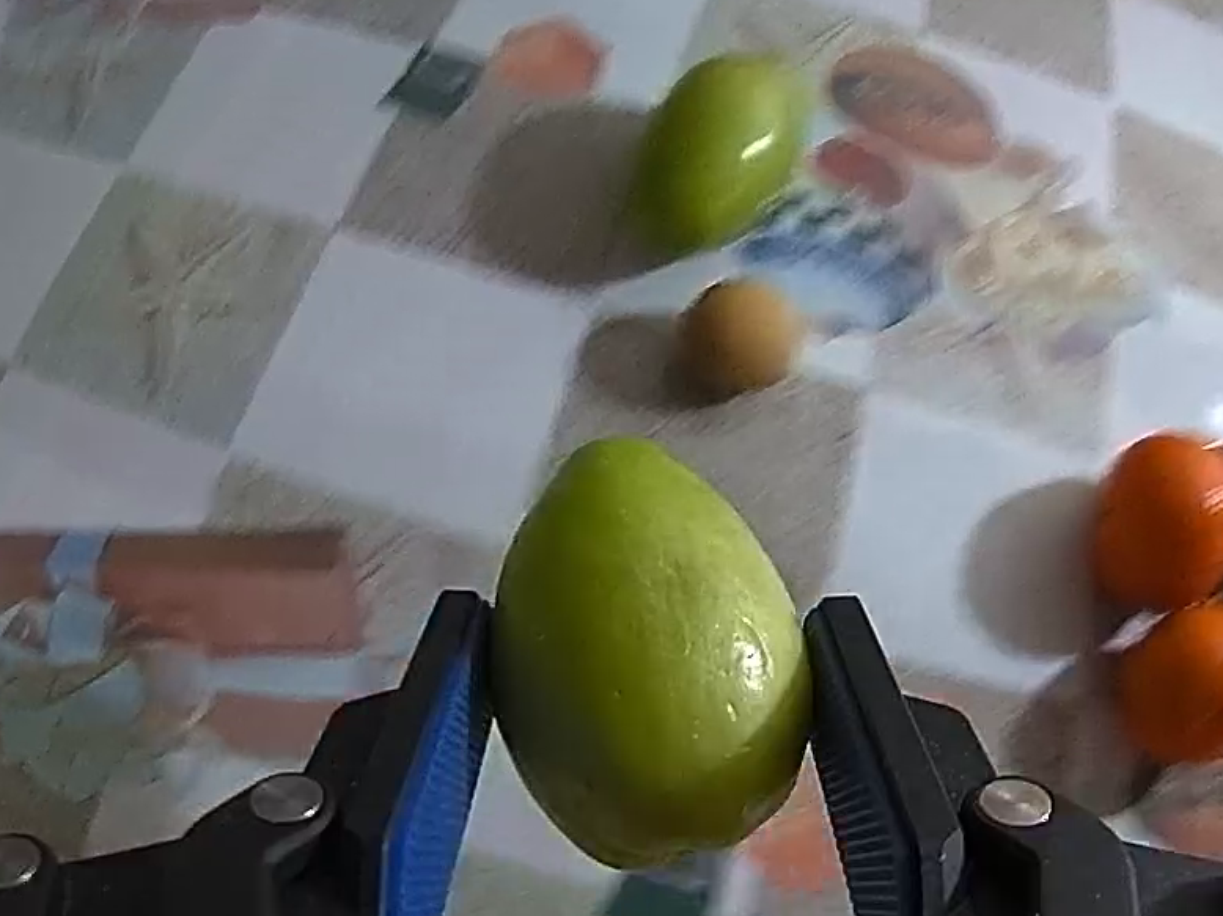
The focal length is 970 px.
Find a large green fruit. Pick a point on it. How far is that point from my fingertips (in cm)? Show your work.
Where the fingertips would meet: at (635, 614), depth ≈ 13.1 cm
Large green fruit: at (651, 693), depth ≈ 9.8 cm
Forward = object depth - fingertip depth = 9.8 - 13.1 = -3.3 cm
Right of the fingertips ≈ 0.2 cm
Down from the fingertips ≈ 0.0 cm
Distance = sqrt(forward^2 + right^2 + down^2) = sqrt((-3.3)^2 + 0.2^2 + 0.0^2) = 3.3 cm
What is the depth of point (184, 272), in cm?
21.5
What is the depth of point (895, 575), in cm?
20.3
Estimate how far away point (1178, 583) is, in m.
0.182
